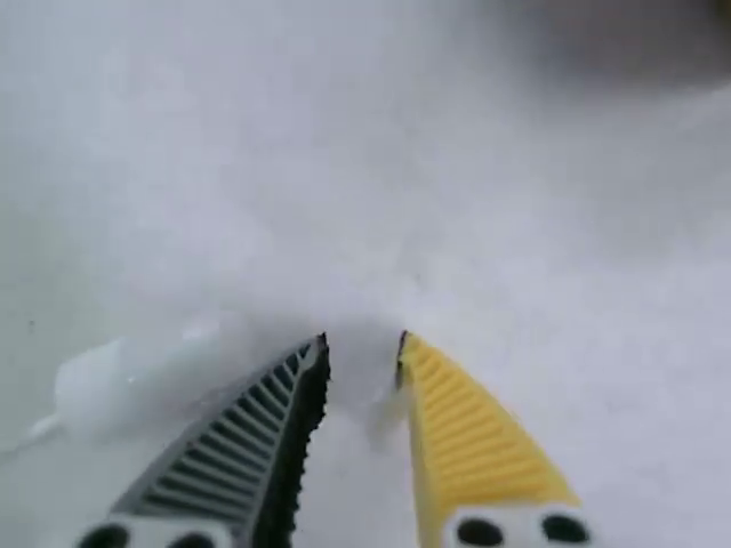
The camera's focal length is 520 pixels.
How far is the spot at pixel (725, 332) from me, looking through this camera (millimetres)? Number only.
126
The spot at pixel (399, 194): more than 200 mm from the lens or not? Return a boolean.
false
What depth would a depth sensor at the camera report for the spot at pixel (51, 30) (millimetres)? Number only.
100
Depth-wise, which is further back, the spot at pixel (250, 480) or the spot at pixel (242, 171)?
spot at pixel (242, 171)
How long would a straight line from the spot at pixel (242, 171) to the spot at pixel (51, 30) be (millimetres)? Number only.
44
